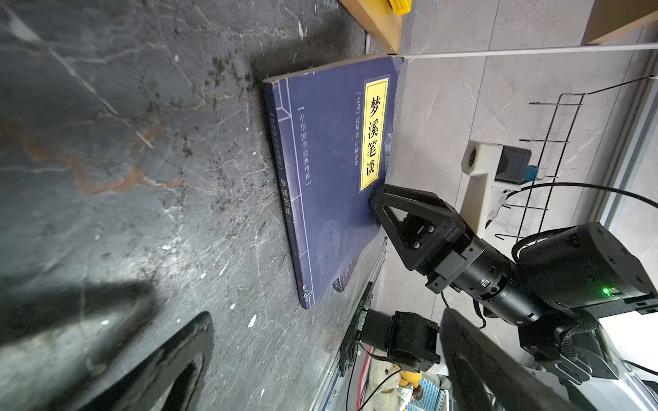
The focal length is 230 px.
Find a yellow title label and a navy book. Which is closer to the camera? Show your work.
Yellow title label: at (375, 87), depth ≈ 18.5 cm
Navy book: at (330, 104), depth ≈ 15.1 cm
Compare the depths: 15.1 < 18.5
Answer: navy book
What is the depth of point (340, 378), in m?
0.423
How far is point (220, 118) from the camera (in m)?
0.106
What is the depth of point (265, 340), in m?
0.173
